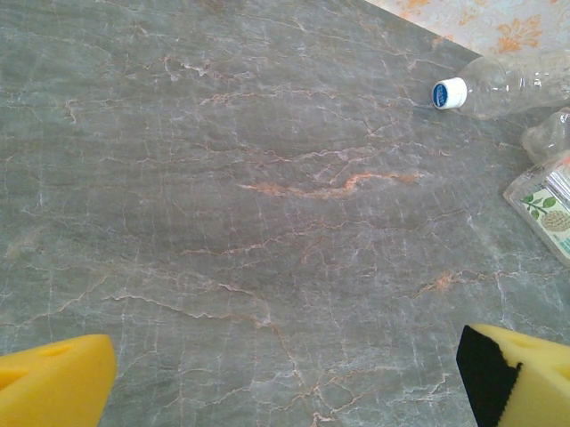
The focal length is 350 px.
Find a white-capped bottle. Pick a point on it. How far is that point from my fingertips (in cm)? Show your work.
Where the fingertips would meet: pixel (285, 343), depth ≈ 9.4 cm
White-capped bottle: pixel (500, 84), depth ≈ 36.0 cm
Ahead = object depth - fingertip depth = 36.0 - 9.4 = 26.6 cm
Right of the fingertips ≈ 22.6 cm
Down from the fingertips ≈ -16.9 cm
Straight-line distance = √(ahead² + right² + down²) = √(26.6² + 22.6² + (-16.9)²) = 38.8 cm
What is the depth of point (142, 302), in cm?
21.5
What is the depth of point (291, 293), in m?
0.25
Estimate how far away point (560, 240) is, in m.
0.33
